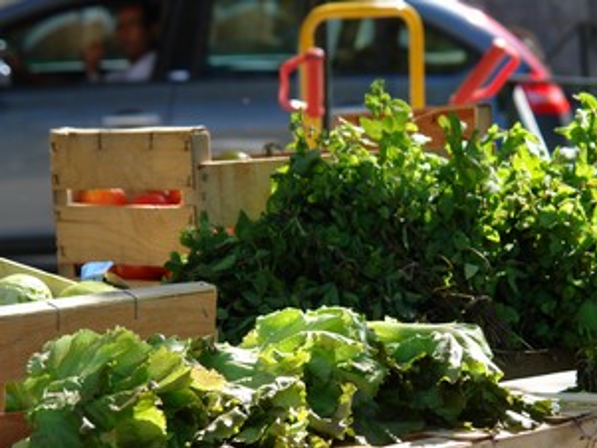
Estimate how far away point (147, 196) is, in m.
8.410
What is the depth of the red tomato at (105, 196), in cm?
853.7
